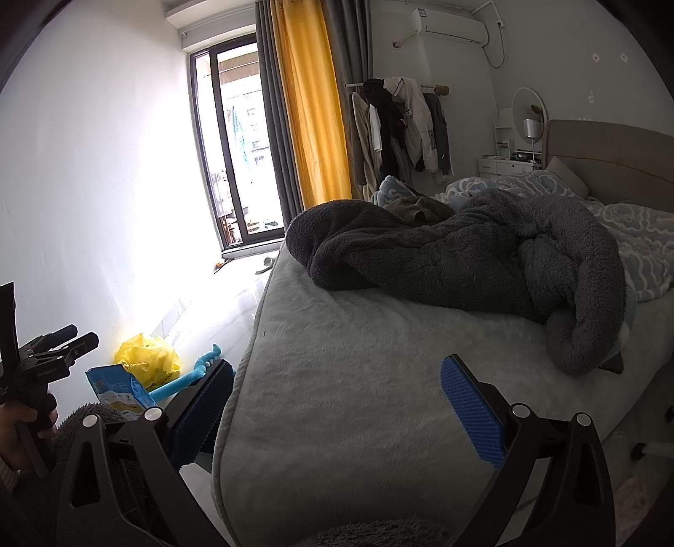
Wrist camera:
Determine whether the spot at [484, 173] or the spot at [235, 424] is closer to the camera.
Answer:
the spot at [235, 424]
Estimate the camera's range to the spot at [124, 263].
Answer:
about 102 cm
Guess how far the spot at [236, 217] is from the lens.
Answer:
about 238 cm
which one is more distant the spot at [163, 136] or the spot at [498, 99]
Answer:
the spot at [498, 99]
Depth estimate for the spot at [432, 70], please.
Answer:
about 170 cm
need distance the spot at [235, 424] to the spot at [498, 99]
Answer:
about 312 cm
